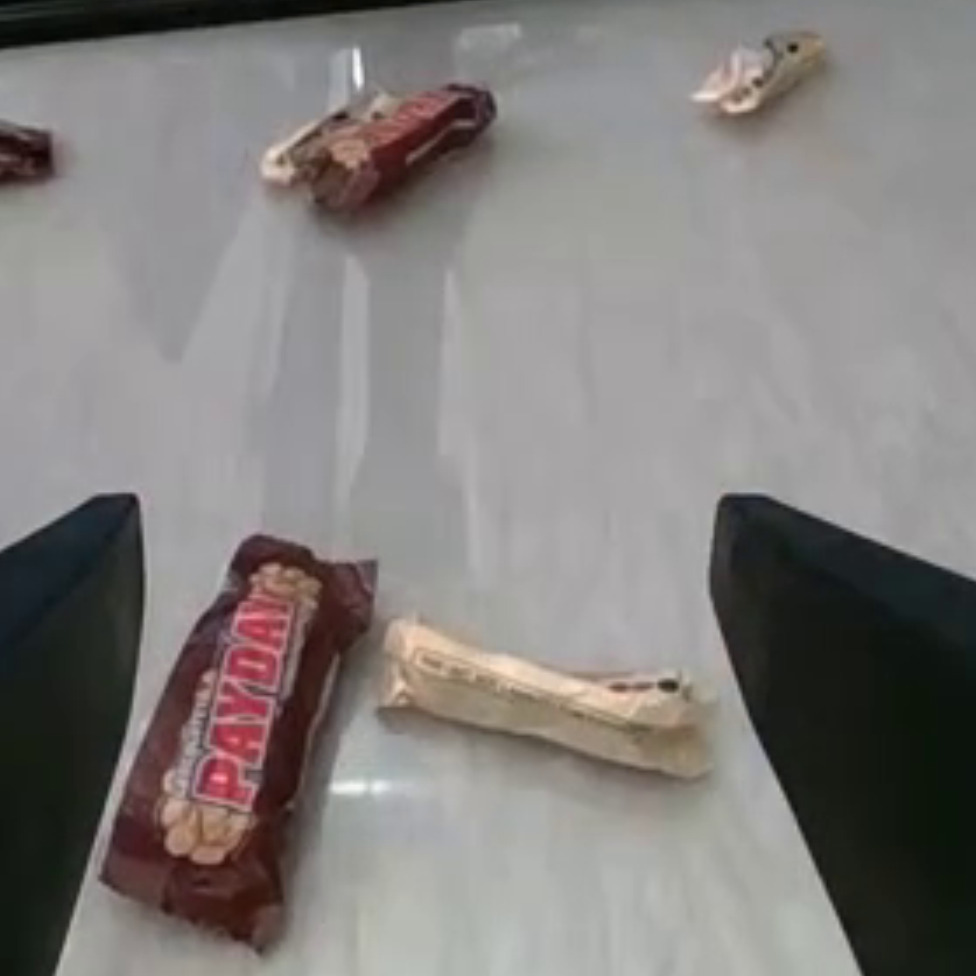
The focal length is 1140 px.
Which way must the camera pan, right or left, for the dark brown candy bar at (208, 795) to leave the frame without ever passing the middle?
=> Right
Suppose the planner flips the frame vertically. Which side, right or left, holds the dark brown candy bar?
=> Left
